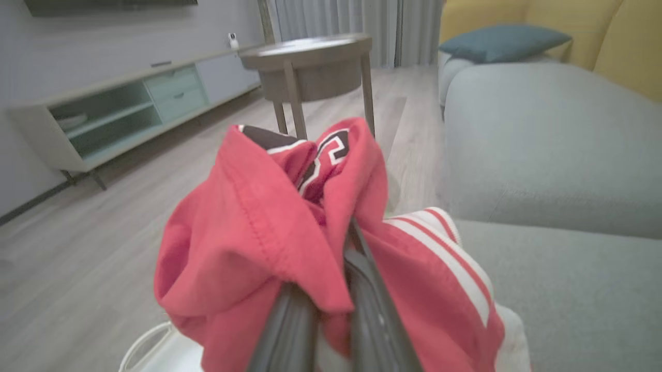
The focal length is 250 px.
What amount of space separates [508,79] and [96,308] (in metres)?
1.616

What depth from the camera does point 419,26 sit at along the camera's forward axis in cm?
294.9

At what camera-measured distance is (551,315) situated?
0.751ft

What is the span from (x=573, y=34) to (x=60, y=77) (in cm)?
286.3

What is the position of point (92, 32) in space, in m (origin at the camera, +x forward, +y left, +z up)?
(1.519, 1.530, 1.060)

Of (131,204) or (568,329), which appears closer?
(568,329)

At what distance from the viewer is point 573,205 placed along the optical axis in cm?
41.7

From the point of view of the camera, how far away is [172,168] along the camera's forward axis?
1.532 metres

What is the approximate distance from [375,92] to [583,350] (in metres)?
2.465

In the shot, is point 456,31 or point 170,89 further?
point 456,31

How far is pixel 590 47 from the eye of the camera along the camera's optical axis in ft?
3.552

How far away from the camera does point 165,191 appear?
1.293 m

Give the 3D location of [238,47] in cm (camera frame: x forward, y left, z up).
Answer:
(253.6, 94.3, 153.1)

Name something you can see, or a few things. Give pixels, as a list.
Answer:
- low cabinet [103,114]
- garment [258,232]

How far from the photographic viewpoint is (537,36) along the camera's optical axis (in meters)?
1.206

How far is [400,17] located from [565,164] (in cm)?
327.8

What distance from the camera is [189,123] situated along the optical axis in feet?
7.494

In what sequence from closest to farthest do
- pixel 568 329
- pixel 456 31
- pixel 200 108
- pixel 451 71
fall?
pixel 568 329 → pixel 451 71 → pixel 200 108 → pixel 456 31
